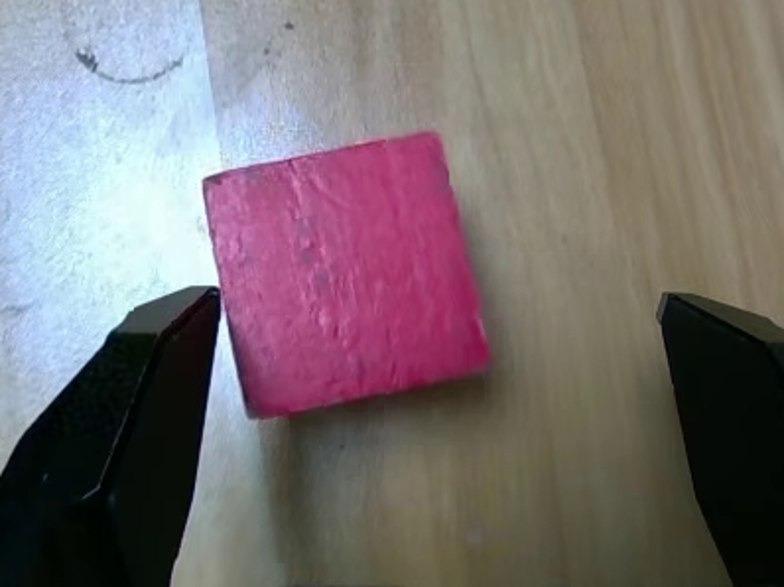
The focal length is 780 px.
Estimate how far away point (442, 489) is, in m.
0.154
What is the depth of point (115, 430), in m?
0.083
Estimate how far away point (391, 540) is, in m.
0.152
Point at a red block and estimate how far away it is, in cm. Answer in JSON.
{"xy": [349, 288], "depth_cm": 11.7}
